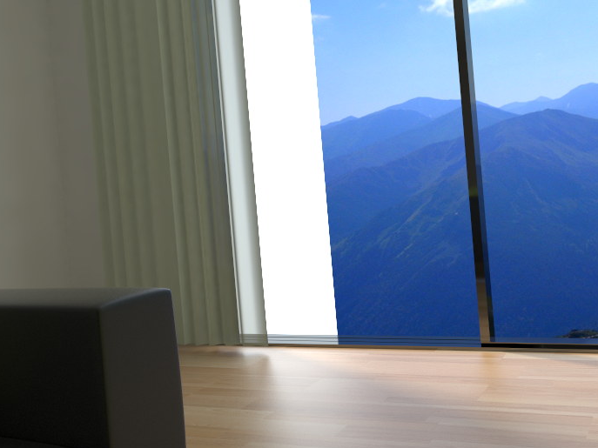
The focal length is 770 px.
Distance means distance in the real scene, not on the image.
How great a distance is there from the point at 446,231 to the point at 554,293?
1.46 m

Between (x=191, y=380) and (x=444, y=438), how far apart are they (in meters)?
1.36

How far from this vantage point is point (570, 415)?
2.54 meters

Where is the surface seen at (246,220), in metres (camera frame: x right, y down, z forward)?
(-0.26, -0.02, 3.87)

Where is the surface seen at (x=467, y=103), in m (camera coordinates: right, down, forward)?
(0.77, -0.55, 3.50)

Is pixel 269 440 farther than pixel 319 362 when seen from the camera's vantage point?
No

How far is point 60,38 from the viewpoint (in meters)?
4.47

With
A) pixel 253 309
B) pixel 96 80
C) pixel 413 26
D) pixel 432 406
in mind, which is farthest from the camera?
pixel 413 26

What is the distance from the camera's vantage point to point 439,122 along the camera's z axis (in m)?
9.58

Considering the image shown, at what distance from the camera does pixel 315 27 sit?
952 centimetres

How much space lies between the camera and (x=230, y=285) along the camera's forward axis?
396 centimetres

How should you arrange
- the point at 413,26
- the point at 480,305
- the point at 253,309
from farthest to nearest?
1. the point at 413,26
2. the point at 253,309
3. the point at 480,305

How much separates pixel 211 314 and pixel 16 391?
94.9 inches

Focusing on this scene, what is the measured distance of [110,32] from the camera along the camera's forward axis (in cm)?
414

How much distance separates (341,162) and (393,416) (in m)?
7.12

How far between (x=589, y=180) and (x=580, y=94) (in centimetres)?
102

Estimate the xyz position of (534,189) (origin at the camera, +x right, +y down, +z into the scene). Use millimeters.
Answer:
(2849, -423, 9323)

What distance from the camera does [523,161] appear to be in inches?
368

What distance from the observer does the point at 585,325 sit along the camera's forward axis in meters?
9.24

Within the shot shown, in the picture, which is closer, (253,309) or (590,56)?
(253,309)

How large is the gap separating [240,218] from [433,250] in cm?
617

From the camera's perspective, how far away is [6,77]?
166 inches

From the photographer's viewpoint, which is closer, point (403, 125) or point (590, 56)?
point (590, 56)
